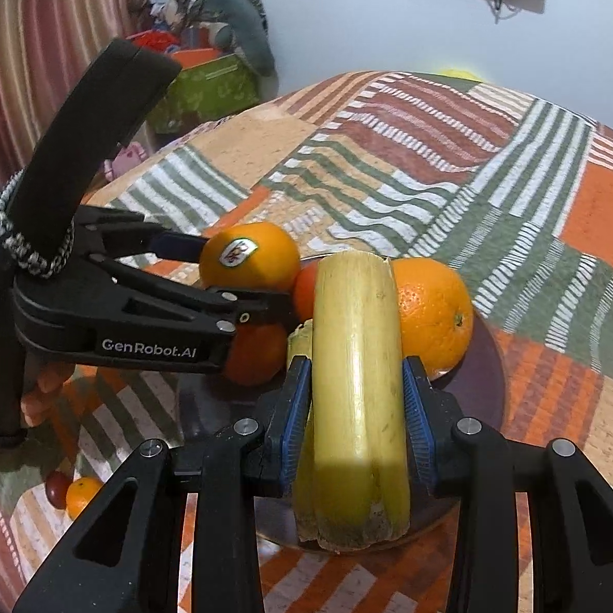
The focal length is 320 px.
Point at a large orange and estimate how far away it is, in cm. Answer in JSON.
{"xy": [433, 297], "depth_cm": 14.8}
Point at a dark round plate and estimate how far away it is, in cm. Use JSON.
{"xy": [211, 402], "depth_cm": 17.1}
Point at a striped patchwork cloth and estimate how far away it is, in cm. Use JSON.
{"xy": [559, 220], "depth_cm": 26.5}
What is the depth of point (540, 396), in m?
0.168
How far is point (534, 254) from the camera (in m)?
0.248
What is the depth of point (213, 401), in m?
0.172
